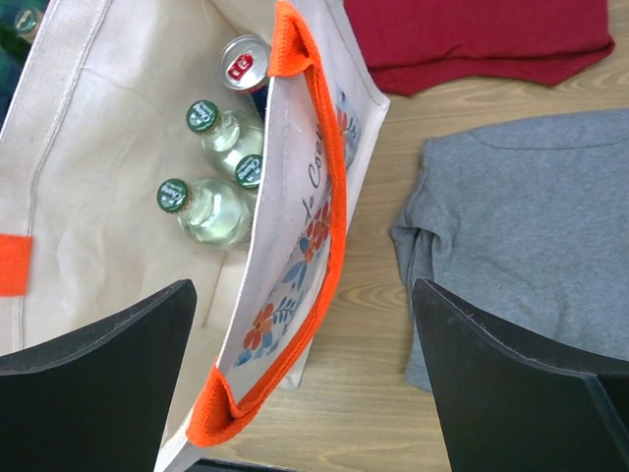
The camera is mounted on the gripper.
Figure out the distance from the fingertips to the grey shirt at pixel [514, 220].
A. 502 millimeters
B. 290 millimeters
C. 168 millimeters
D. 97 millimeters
B
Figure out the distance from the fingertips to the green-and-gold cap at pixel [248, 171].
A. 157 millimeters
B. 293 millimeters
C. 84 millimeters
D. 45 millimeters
A
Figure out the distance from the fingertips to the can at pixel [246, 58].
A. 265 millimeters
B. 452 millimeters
A
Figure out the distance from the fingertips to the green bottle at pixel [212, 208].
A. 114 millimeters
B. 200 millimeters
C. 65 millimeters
B
